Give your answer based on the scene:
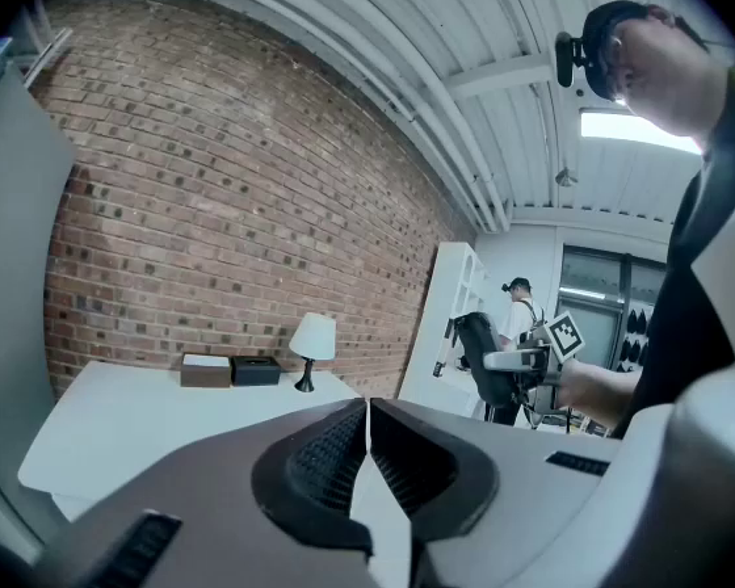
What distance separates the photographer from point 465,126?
106.8cm

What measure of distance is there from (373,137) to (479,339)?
1436 mm

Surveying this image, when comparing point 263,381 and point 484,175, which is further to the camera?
point 484,175

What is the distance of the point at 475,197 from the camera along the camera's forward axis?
1.838m

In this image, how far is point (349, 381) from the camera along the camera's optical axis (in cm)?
134.4

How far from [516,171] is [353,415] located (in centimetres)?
274.4

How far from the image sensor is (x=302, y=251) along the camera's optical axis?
96.9 cm

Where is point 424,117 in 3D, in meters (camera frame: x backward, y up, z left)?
(-1.091, 1.235, -0.400)

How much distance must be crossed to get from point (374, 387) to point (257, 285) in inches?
48.32

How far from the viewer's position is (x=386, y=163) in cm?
126.1

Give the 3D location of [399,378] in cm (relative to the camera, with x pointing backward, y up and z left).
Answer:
(-179.0, -81.1, -30.9)

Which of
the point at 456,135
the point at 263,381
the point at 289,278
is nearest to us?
the point at 263,381

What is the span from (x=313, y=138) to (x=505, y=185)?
2363 millimetres

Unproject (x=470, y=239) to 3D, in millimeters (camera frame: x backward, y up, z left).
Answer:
(-2513, 756, -1421)

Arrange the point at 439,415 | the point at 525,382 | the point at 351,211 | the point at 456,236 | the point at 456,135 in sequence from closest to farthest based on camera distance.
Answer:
1. the point at 439,415
2. the point at 525,382
3. the point at 351,211
4. the point at 456,135
5. the point at 456,236

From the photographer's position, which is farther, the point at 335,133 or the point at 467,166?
the point at 467,166

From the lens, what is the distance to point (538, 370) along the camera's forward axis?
237 millimetres

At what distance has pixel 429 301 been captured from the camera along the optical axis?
68.08 inches

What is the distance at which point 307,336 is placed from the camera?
2.731ft

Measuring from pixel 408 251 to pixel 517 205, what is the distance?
6.981ft

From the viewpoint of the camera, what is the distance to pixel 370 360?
1464 mm

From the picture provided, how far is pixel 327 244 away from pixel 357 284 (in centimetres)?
32.7

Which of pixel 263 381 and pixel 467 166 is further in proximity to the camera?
pixel 467 166
